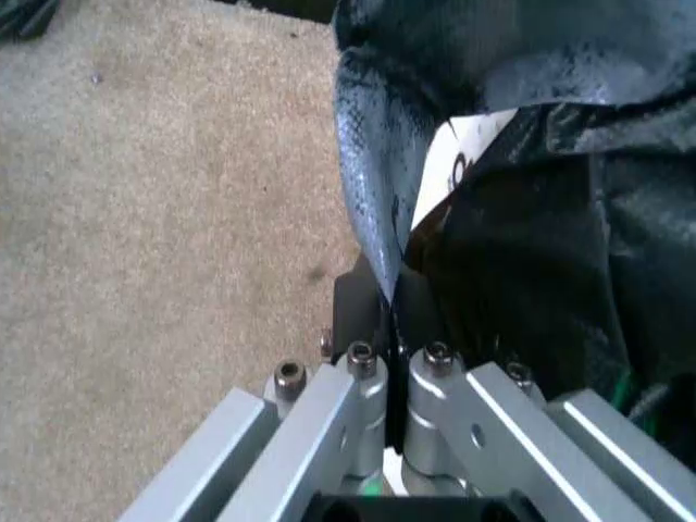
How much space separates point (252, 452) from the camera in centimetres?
7.5

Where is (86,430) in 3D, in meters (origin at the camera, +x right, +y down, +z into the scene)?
(-0.193, 0.091, 0.259)

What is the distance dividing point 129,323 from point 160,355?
3.4cm

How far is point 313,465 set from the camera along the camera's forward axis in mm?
66

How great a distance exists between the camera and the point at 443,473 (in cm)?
9.4

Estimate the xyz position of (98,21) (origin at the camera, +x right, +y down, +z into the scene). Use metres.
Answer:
(-0.293, -0.215, 0.410)

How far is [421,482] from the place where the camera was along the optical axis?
0.097m

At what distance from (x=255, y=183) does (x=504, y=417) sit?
1.141ft

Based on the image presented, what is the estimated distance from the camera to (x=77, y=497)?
242 mm

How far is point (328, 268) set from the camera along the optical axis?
1.189 feet

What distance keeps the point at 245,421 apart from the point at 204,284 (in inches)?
10.77

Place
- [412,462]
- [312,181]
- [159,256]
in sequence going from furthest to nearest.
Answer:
[312,181], [159,256], [412,462]

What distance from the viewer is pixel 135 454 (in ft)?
0.852

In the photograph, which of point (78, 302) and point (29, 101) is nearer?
point (78, 302)

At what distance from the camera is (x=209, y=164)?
0.375 meters

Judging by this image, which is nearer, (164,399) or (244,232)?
(164,399)

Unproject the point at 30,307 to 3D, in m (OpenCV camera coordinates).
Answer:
(-0.255, 0.025, 0.282)

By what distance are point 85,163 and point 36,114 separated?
6.7 cm

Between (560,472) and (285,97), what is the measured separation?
43.2 cm

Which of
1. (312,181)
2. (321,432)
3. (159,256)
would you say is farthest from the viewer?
(312,181)

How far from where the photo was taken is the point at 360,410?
3.44 inches

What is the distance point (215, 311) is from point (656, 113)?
0.306m

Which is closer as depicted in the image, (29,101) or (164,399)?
(164,399)
